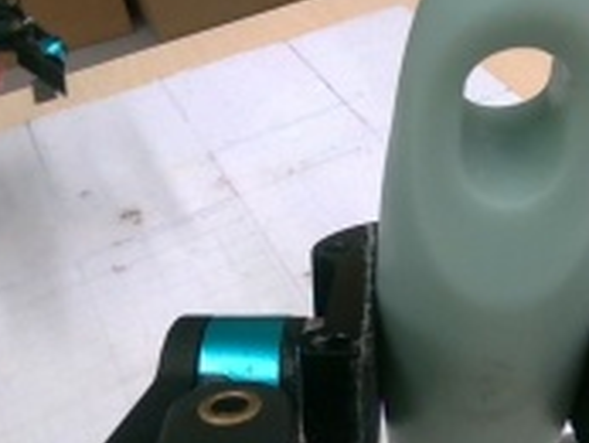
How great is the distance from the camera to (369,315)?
0.086 m

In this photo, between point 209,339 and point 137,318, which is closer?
point 209,339

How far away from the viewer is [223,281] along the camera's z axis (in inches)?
20.43

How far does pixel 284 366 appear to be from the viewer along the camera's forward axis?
0.082 metres

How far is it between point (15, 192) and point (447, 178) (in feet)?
1.981

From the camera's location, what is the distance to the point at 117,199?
23.72 inches

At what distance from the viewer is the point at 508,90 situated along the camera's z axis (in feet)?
2.103

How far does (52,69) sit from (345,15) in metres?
0.402

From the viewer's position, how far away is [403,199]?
76mm

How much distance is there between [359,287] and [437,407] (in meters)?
0.017

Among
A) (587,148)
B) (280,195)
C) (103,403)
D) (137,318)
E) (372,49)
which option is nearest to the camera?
(587,148)

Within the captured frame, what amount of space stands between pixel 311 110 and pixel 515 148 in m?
0.587

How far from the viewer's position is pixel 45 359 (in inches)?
19.37

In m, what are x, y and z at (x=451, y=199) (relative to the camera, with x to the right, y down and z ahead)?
(0.016, -0.002, 0.073)

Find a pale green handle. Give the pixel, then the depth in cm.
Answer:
[498,243], 7.3 cm

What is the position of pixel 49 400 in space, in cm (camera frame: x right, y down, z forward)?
(-14.7, 10.9, 46.7)

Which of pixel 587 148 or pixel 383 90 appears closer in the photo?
pixel 587 148

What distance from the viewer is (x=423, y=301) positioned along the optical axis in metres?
0.079
